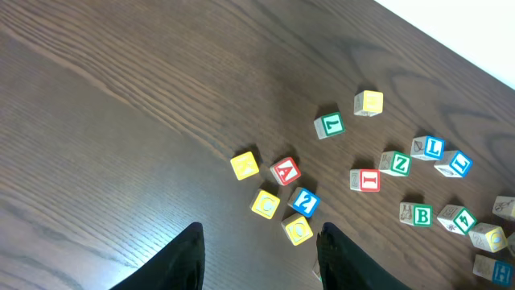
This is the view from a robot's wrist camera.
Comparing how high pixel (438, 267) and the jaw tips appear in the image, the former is lower.
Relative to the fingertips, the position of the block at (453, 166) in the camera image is higher.
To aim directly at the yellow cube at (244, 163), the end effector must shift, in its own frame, down.
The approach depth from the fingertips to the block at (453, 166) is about 26.3 cm.
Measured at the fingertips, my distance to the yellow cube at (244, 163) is 25.4 cm.
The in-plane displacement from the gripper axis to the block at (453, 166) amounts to 29.0 cm to the right and 12.6 cm down.
